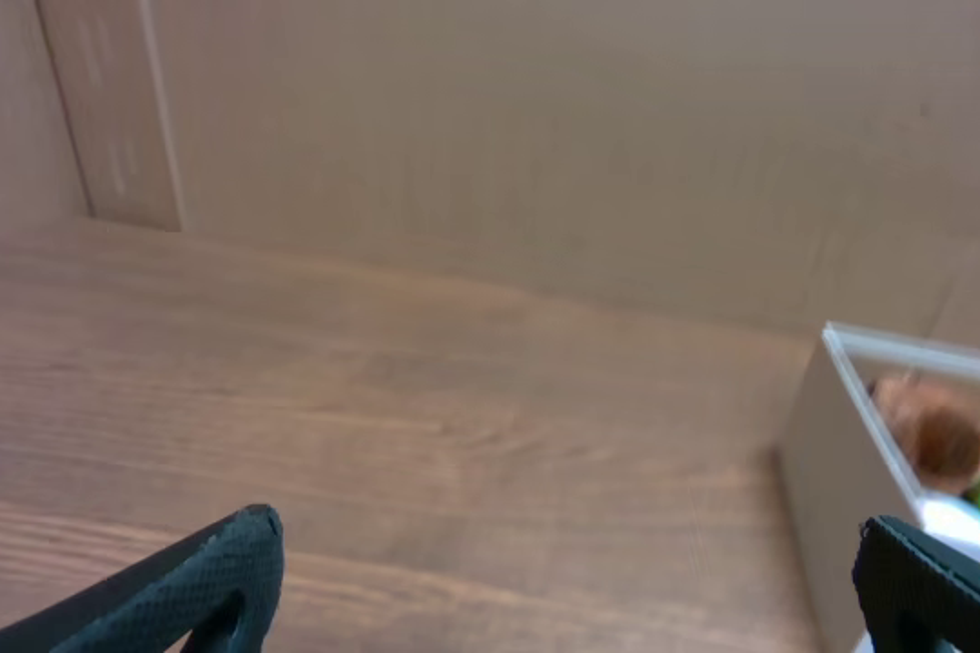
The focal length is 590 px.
sideways alignment to the brown plush at (937,425): right by 196 mm
end effector approach offset of the brown plush at (937,425): 190 mm
